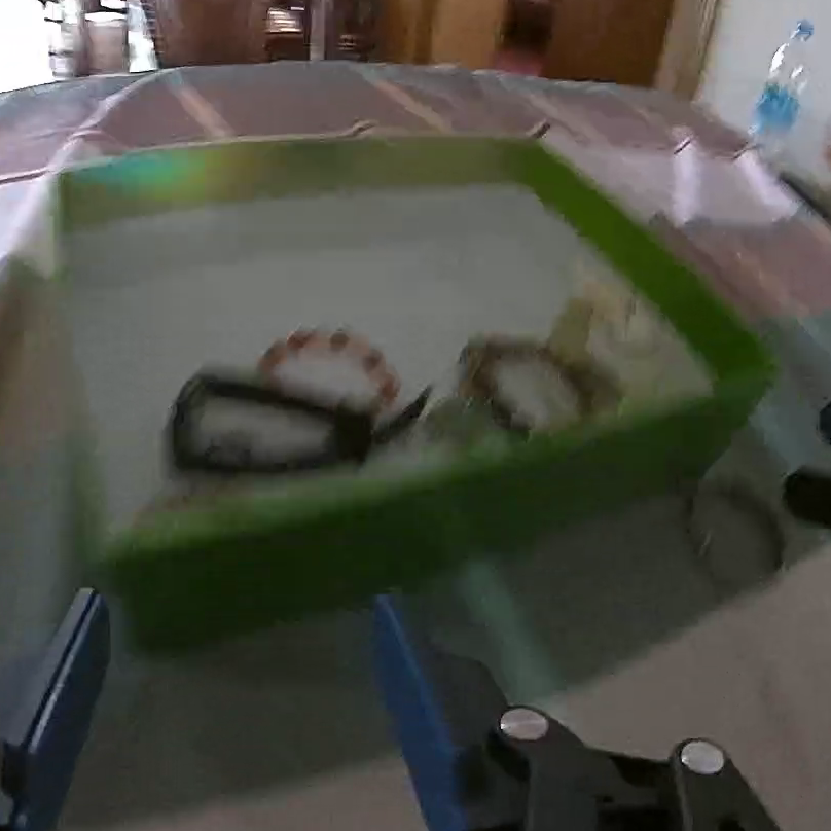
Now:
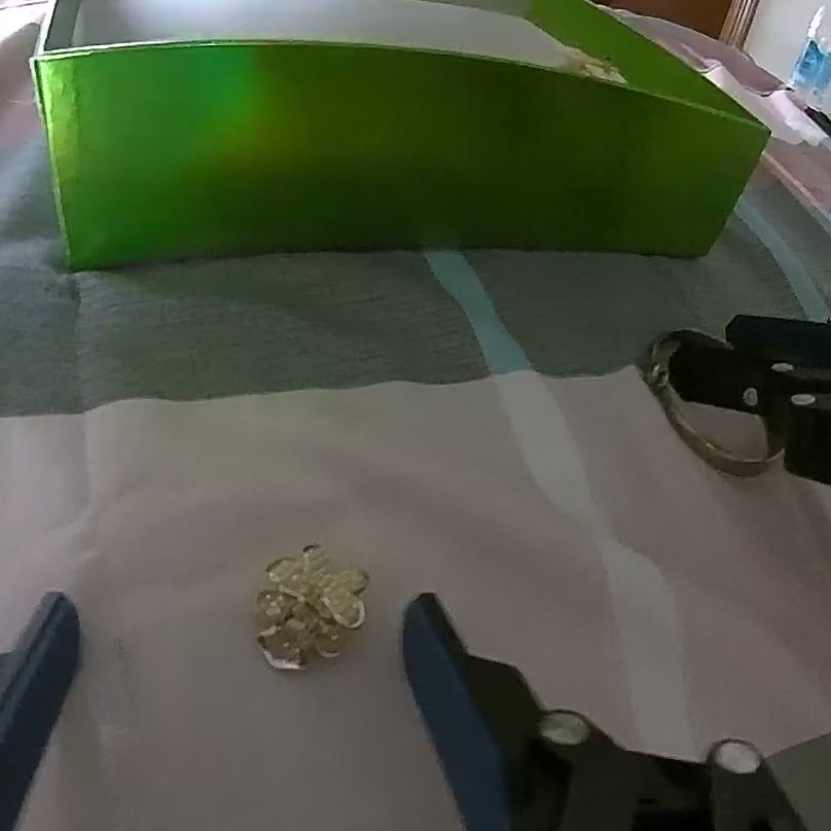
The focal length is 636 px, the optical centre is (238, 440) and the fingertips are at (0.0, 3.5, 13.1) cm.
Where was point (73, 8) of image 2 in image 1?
[66, 255]
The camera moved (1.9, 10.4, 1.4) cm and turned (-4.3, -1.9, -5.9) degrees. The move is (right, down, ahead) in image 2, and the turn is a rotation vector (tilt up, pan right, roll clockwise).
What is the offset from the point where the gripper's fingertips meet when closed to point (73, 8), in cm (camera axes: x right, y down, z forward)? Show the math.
Same point in image 1: (66, 255)
Lens distortion: too large to triangulate
Estimated depth: about 22.5 cm
Right of the camera: about -7.3 cm
Down from the camera: about -19.0 cm
Offset = (right, down, depth) - fingertips = (-7.3, -19.0, 22.5) - (0.0, 3.5, 13.1) = (-7.3, -22.5, 9.4) cm
Between the fingers? no
